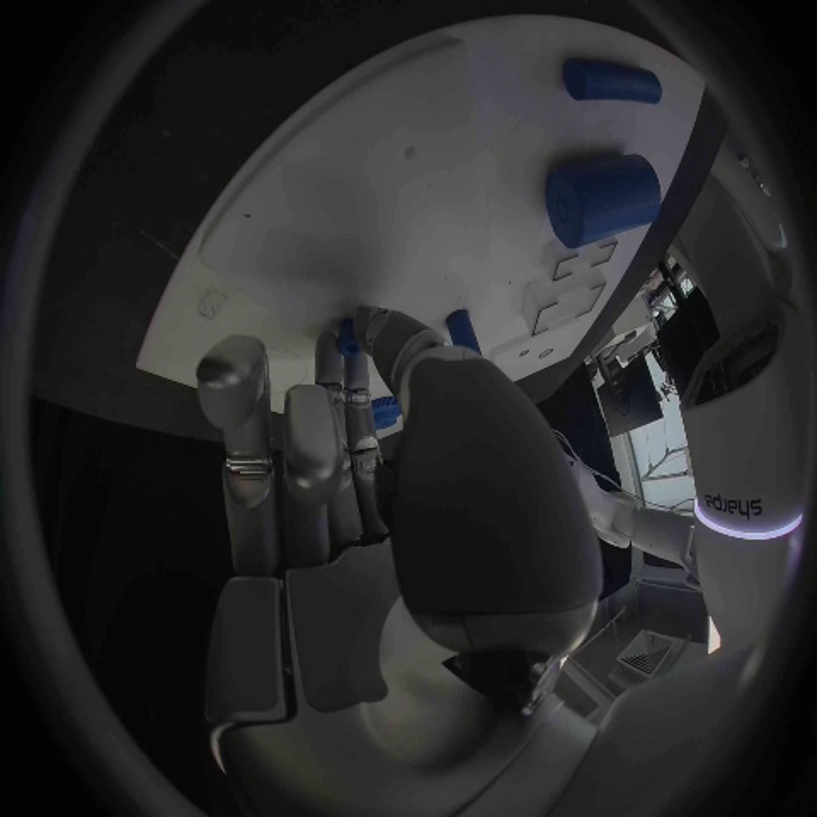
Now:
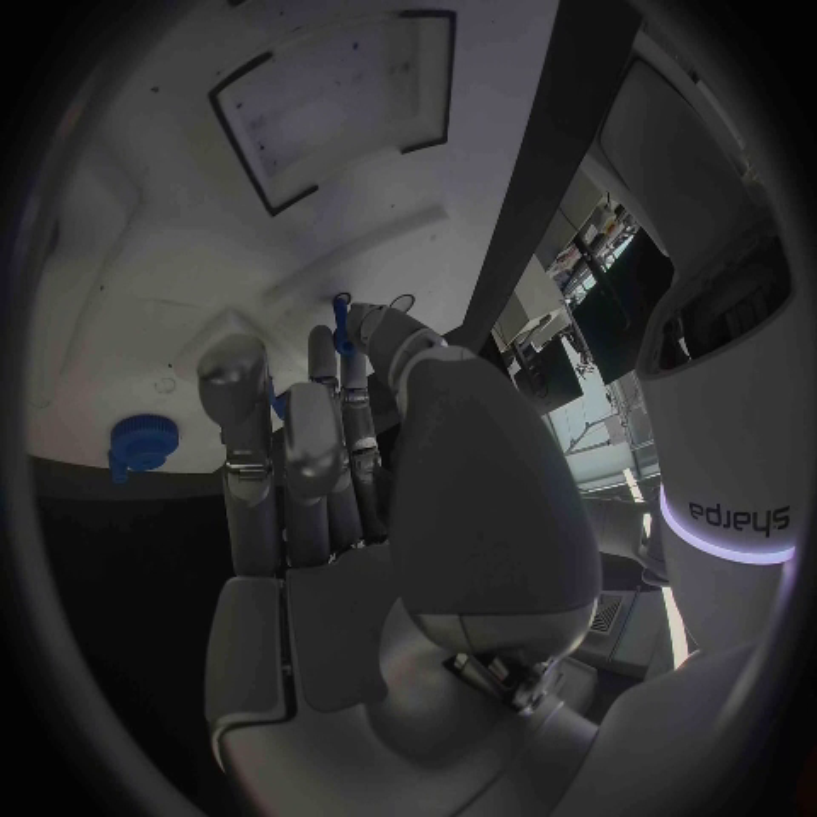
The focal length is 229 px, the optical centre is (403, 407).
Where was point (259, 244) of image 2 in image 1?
[506, 331]
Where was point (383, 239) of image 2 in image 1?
[551, 330]
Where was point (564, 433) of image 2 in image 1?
[643, 456]
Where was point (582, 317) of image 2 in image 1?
[665, 340]
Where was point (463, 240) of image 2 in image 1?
[581, 322]
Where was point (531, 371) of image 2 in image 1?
[615, 387]
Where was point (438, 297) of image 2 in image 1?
[561, 346]
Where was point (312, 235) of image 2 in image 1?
[525, 328]
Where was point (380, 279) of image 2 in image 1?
[541, 344]
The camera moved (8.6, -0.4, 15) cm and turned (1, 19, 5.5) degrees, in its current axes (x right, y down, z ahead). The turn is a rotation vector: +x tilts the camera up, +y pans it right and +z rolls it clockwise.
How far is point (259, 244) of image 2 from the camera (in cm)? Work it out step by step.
Same point in image 1: (506, 331)
Lens distortion: too large to triangulate
Estimated depth ≈ 8.0 cm
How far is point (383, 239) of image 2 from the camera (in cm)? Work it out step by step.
Same point in image 1: (551, 330)
Lens distortion: too large to triangulate
Estimated depth ≈ 10.8 cm
